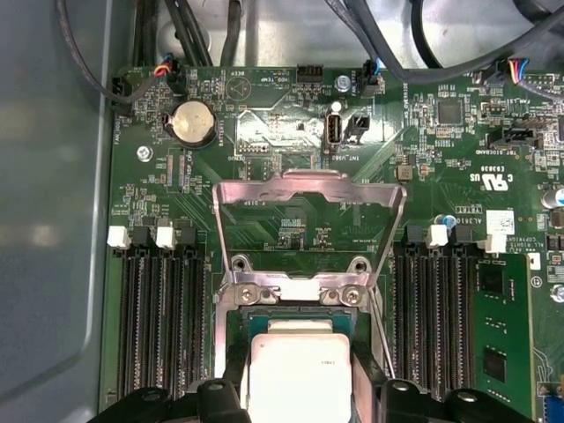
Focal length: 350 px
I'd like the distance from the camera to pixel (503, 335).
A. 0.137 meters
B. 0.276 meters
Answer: A
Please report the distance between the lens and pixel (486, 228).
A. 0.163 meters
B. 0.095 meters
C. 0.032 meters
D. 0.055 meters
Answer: A
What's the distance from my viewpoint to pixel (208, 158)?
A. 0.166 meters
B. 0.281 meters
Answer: A
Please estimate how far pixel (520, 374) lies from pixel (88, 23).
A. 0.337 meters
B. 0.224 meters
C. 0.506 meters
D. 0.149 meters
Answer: B
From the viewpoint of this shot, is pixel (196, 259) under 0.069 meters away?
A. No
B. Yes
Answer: A
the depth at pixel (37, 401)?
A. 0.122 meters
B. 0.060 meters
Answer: A
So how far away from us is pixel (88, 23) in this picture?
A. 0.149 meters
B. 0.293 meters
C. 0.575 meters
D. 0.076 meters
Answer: A
